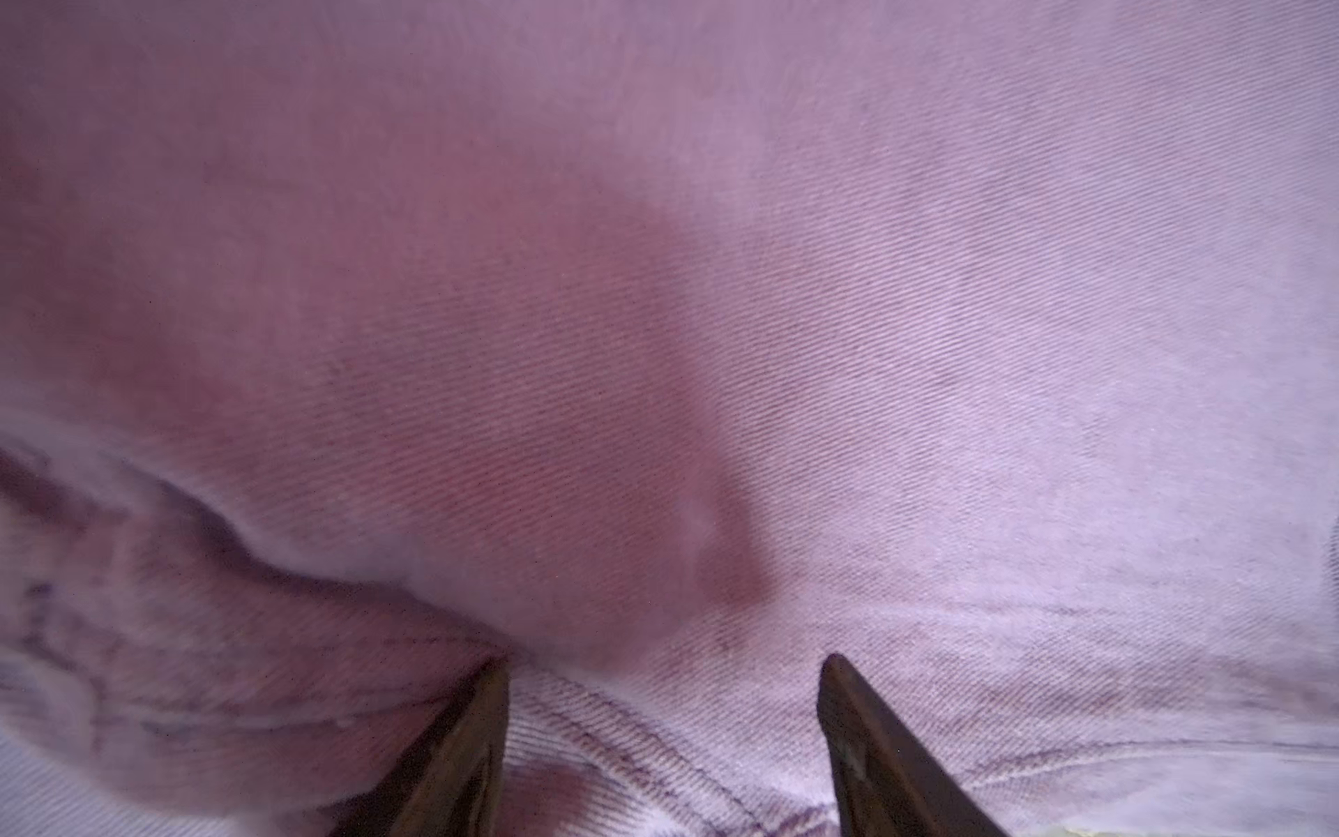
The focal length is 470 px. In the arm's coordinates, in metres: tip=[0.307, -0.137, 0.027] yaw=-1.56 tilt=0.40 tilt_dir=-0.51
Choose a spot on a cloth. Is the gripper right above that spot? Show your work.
Cloth: at (662, 350)
Where the gripper would land: (654, 666)
Offset right in the image ≈ 0.005 m
Offset up in the image ≈ 0.063 m
Image right, in the arm's axes = (cos(yaw), sin(yaw)) = (cos(-1.56), sin(-1.56)) = (0.011, -1.000)
Image up, in the arm's axes = (-sin(yaw), cos(yaw)) = (1.000, 0.011)
Move = offset right × image right + offset up × image up = 0.005 × (0.011, -1.000) + 0.063 × (1.000, 0.011) = (0.063, -0.004) m
Goal = tip + move = (0.307, -0.137) + (0.063, -0.004) = (0.370, -0.141) m
Distance to move = √(0.063² + (-0.004)²) = 0.063 m
Lined up (within 0.02 m)? 0.063 ≥ 0.02, so no
